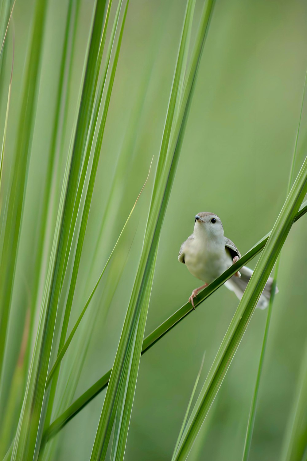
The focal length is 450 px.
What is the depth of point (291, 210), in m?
0.193
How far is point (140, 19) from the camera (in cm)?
49.4
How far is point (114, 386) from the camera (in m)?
0.196
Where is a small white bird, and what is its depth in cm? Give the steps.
Location: (215, 258)
Endpoints: (192, 233), (262, 308)
Size in pixels = sqrt((262 - 192)**2 + (308 - 233)**2) = 103 px
Physical size ~ 8.2 cm
Depth = focal length * physical size / size in pixels = 450 * 8.2 / 103 = 35.8 cm
